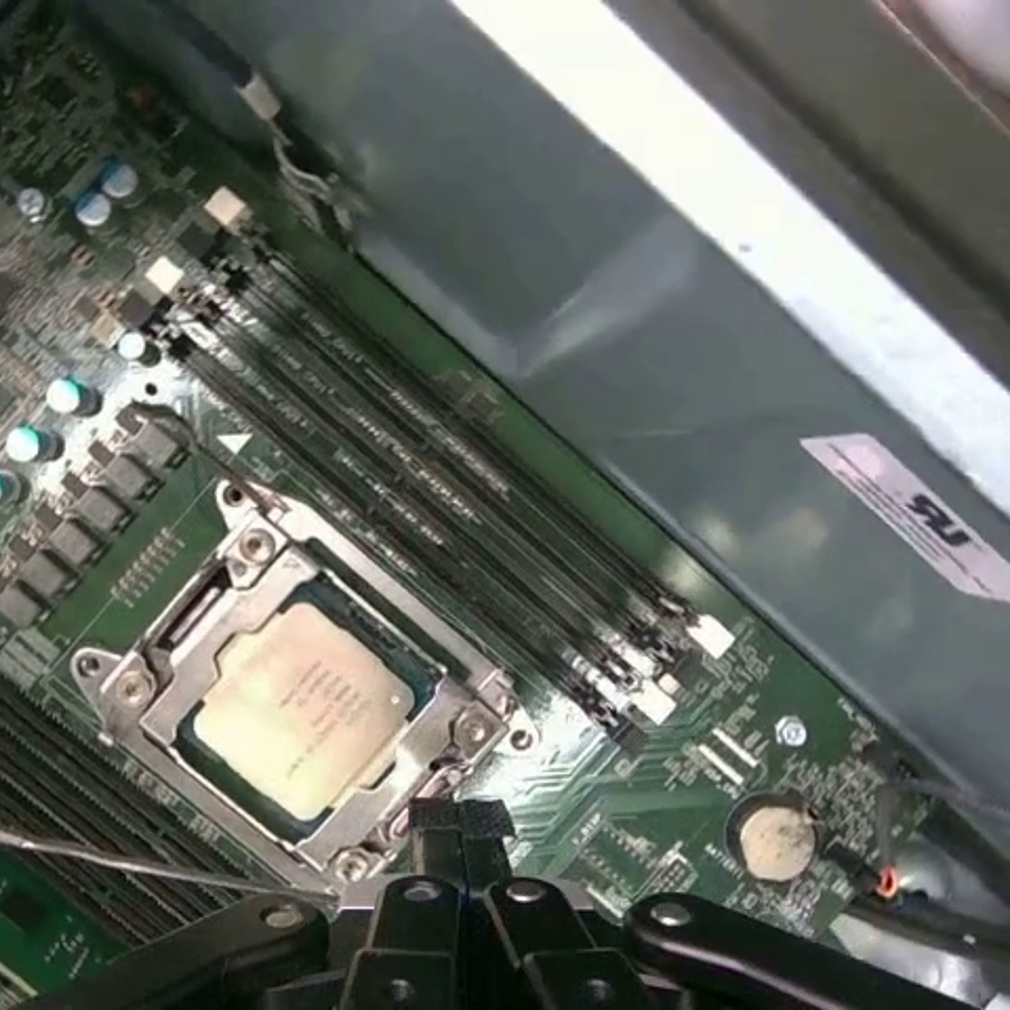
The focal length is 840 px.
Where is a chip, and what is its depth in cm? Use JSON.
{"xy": [304, 689], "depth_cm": 20.3}
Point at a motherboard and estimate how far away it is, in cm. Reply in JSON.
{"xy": [148, 546], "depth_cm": 20.7}
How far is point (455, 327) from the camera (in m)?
0.204
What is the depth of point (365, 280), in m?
0.205
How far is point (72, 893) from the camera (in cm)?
20.7
